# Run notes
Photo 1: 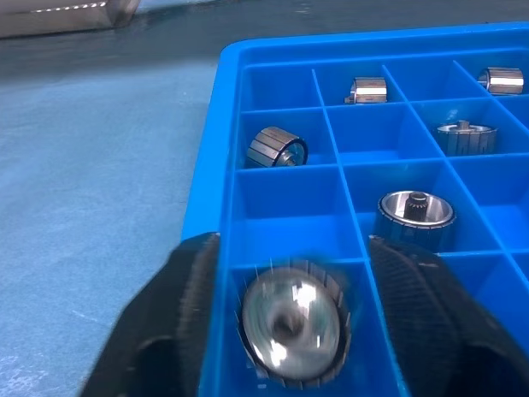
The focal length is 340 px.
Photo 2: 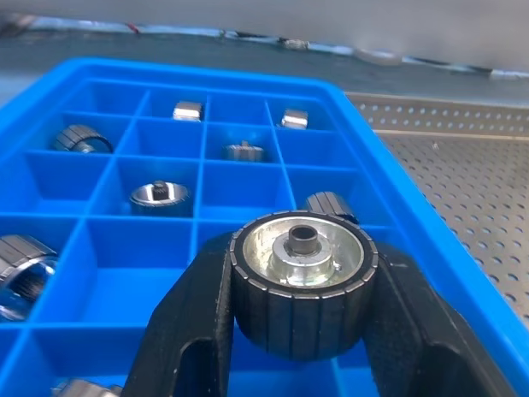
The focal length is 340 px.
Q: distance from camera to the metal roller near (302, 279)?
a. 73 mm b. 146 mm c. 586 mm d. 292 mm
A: a. 73 mm
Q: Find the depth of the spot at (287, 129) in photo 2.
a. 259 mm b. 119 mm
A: a. 259 mm
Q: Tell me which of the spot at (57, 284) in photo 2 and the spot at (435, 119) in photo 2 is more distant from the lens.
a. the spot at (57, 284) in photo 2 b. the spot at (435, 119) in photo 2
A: b. the spot at (435, 119) in photo 2
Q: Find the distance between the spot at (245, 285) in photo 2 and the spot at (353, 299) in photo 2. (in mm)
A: 23 mm
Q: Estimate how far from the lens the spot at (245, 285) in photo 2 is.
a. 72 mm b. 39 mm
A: a. 72 mm
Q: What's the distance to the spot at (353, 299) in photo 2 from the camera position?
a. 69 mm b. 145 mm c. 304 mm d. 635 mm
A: a. 69 mm
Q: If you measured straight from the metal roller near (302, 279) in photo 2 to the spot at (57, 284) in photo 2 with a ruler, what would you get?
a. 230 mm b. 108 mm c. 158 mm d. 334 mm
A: b. 108 mm
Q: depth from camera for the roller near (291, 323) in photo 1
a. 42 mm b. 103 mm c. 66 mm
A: b. 103 mm
